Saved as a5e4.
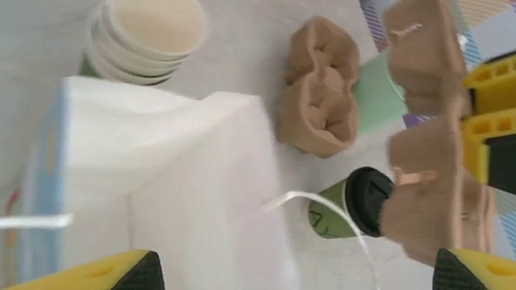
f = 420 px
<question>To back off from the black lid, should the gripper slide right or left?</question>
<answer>Left</answer>
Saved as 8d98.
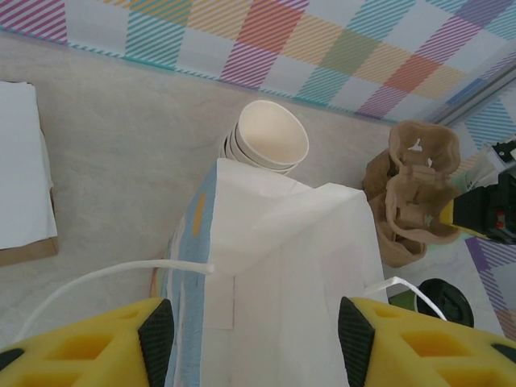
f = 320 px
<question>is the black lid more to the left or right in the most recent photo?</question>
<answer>Right</answer>
